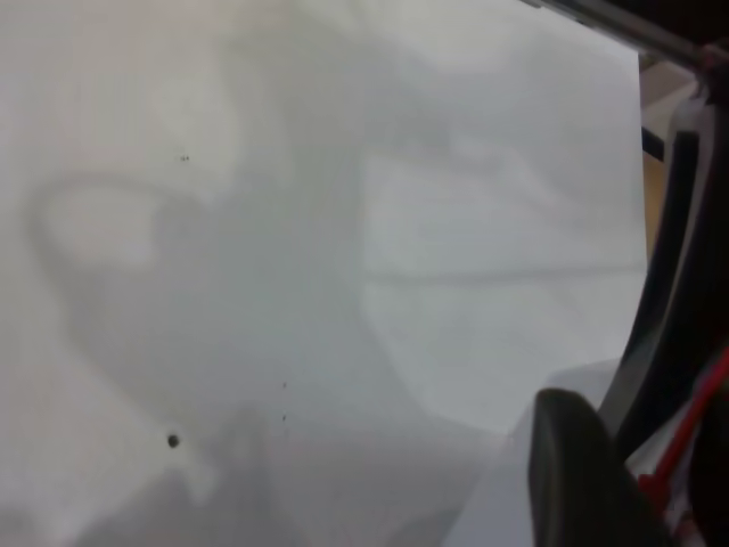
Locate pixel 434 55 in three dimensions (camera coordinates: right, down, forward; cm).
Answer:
(3.5, -12.8, 39.4)

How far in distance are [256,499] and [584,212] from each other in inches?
10.73

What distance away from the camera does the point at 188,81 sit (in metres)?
0.292

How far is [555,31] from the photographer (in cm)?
48.1

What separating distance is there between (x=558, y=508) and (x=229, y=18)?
284 millimetres

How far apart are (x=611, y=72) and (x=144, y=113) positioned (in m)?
0.356

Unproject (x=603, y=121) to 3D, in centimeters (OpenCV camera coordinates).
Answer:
(15.6, -10.9, 47.5)

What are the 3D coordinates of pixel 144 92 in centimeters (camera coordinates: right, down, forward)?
(-9.0, -7.5, 27.7)

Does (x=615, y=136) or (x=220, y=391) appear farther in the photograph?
(x=615, y=136)

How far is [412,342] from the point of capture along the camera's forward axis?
1.036 feet

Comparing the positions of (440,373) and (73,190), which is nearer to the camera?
(73,190)

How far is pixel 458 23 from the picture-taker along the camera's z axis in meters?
0.418

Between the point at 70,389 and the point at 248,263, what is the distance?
8.3 cm

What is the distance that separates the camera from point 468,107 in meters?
0.398

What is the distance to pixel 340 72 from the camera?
34.6 centimetres

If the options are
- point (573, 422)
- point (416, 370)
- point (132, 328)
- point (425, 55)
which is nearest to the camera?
point (573, 422)

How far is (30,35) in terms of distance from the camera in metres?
0.258

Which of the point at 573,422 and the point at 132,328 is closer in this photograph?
the point at 573,422

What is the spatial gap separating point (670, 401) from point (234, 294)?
18.3 cm

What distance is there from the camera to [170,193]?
0.889ft

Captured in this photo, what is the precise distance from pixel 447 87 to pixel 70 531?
11.36 inches

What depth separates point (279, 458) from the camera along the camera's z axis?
261 millimetres

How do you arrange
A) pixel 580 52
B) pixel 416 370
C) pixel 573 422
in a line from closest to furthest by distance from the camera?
pixel 573 422
pixel 416 370
pixel 580 52
